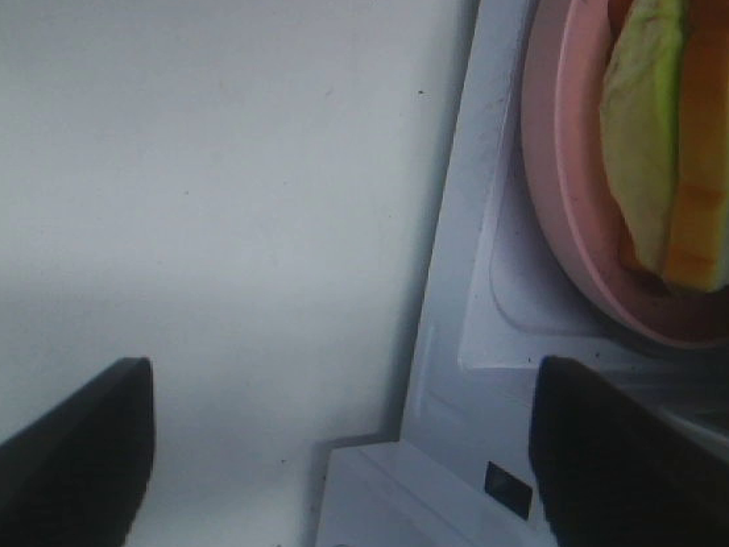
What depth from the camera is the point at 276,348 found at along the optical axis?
0.283 meters

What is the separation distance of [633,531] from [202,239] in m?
0.199

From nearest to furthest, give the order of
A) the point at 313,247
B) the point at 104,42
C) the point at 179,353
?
the point at 104,42
the point at 179,353
the point at 313,247

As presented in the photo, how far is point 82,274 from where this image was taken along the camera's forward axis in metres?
0.236

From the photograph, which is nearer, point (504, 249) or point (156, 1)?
point (156, 1)

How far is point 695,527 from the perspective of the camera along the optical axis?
0.248ft

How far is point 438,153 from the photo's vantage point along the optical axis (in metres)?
0.308

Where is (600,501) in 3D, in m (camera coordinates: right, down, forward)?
(0.034, 0.033, 0.100)

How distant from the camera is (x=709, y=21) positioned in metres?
0.257

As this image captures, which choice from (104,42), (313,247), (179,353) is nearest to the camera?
(104,42)

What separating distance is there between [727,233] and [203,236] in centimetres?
21.1

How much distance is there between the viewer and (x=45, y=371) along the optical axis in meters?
0.236

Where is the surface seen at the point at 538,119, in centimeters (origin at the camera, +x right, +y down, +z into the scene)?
(6.3, -5.6, 23.7)

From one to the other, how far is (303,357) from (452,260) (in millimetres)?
78

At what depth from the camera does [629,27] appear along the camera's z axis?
0.260 m

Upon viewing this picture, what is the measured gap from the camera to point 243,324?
0.895 feet

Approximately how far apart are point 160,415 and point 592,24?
23.2cm

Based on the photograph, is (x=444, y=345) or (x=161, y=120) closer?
(x=161, y=120)

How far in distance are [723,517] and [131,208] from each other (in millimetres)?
214

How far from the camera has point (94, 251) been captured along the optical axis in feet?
0.776

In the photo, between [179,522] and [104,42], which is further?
[179,522]

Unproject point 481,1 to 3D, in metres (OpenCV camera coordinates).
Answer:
(0.050, -0.115, 0.276)

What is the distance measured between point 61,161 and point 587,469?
0.647 feet
